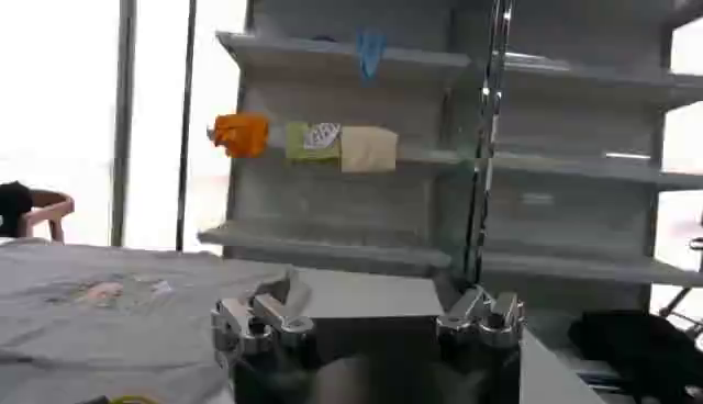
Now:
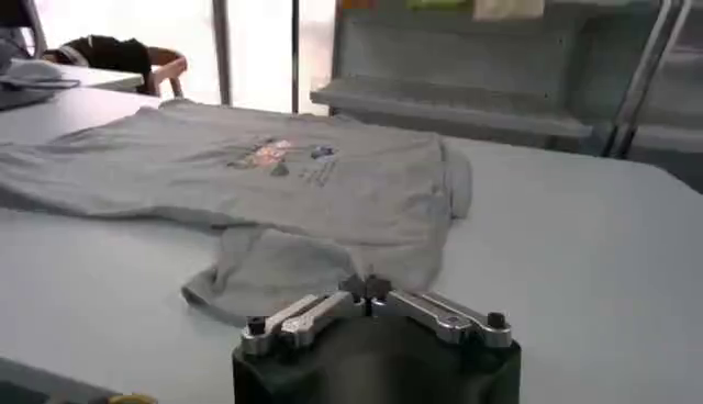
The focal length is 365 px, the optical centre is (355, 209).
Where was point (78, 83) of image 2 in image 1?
out of view
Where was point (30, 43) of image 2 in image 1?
out of view
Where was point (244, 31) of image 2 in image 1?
[143, 177]
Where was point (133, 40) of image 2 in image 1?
[15, 183]
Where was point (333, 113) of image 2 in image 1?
[224, 252]
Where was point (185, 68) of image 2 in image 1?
[70, 210]
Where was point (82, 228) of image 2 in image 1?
out of view
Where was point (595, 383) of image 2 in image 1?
out of view
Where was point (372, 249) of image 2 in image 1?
[160, 373]
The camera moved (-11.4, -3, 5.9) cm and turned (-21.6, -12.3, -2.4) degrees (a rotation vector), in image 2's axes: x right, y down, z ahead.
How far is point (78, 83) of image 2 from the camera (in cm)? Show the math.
In image 1: out of view, so can't triangulate
Depth by eye ≈ 84.0 cm
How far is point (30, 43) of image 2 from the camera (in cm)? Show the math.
In image 1: out of view, so can't triangulate
Depth by eye ≈ 212.6 cm
